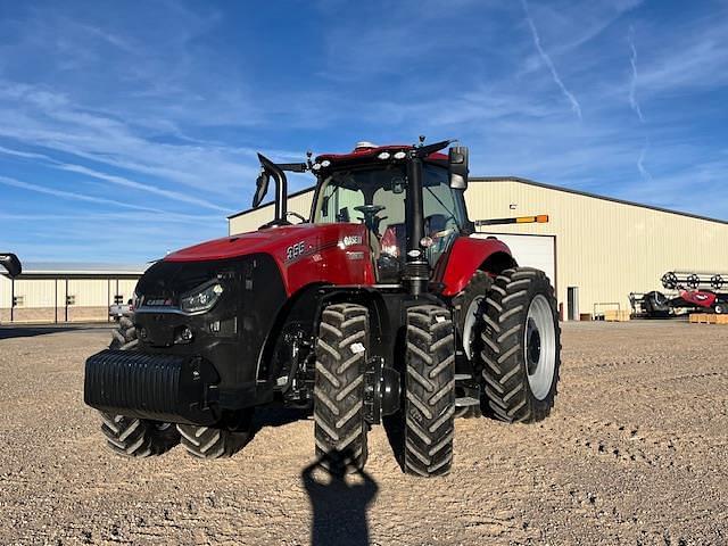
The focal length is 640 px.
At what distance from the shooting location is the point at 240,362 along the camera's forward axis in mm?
4145

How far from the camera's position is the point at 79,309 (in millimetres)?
42906

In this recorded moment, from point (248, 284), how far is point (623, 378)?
23.0 ft

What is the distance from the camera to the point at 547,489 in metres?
4.26

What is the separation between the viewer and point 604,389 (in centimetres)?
830

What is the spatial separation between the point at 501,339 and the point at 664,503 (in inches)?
76.8

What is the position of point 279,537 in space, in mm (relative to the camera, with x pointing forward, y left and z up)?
(3486, 460, -1435)

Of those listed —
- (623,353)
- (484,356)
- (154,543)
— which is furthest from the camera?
(623,353)

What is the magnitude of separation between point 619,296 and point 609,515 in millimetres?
36251

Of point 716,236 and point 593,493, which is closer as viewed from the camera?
point 593,493

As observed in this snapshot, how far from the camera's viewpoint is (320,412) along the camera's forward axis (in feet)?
14.2

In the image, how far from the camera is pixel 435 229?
20.0 ft

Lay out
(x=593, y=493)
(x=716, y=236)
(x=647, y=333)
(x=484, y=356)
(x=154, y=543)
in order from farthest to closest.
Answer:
(x=716, y=236)
(x=647, y=333)
(x=484, y=356)
(x=593, y=493)
(x=154, y=543)

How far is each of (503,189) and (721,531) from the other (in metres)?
31.0

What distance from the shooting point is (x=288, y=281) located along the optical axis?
15.1 feet

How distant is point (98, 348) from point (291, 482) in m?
13.4

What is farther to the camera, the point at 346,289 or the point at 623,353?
the point at 623,353

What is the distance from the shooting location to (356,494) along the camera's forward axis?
4164 mm

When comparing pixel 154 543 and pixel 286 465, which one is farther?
pixel 286 465

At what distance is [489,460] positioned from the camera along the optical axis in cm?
496

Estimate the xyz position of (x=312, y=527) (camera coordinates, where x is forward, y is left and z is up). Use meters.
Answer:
(3.62, 0.29, -1.43)

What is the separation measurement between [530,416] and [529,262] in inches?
1140

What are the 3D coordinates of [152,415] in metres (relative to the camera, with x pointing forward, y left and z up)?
(4.02, 1.32, -0.89)
